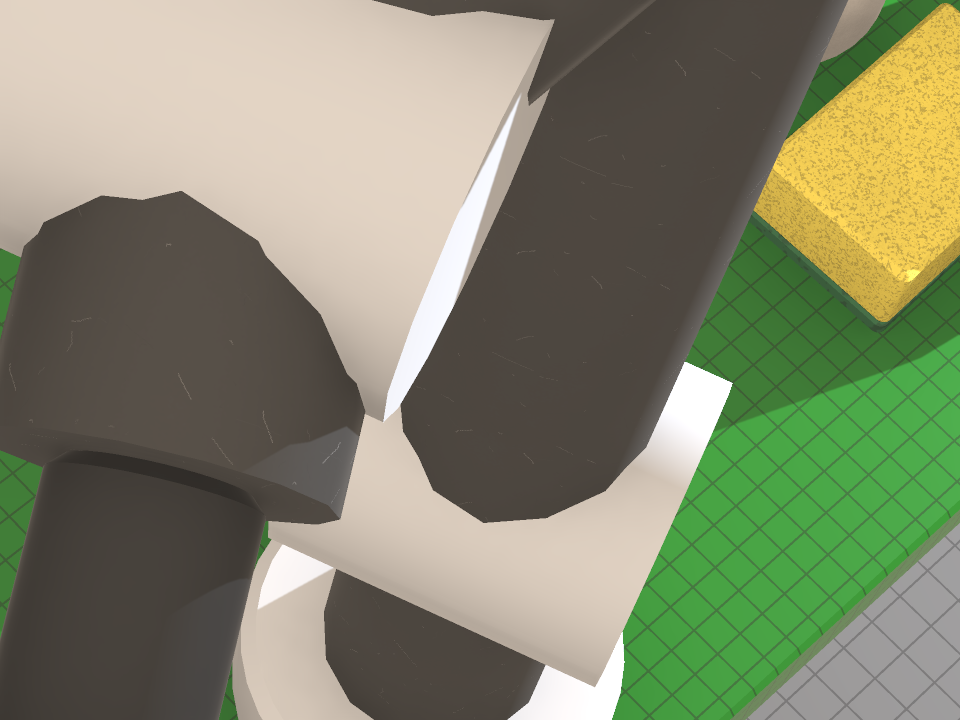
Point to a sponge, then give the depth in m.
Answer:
(877, 179), 1.044 m

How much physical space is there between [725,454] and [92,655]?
49.5 cm

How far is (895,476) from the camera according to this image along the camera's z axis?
103.7 centimetres

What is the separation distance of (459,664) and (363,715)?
5.9cm

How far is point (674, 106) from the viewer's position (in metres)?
0.651

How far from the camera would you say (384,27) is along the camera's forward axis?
558 millimetres

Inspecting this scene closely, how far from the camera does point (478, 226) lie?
0.605 meters

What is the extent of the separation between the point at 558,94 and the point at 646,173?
2.5 centimetres

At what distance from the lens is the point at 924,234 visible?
1.037m

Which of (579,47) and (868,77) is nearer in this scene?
(579,47)

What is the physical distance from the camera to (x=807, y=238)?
3.453 feet

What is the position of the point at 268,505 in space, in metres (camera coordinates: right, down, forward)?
(-0.038, 0.026, 0.588)

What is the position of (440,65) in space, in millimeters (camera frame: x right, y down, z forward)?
(-7, -49, 556)

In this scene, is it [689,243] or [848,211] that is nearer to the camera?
[689,243]

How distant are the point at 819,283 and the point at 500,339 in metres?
0.339

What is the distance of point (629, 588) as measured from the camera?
2.647ft

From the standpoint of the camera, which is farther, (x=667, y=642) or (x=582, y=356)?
(x=667, y=642)

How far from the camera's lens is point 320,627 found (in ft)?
3.097
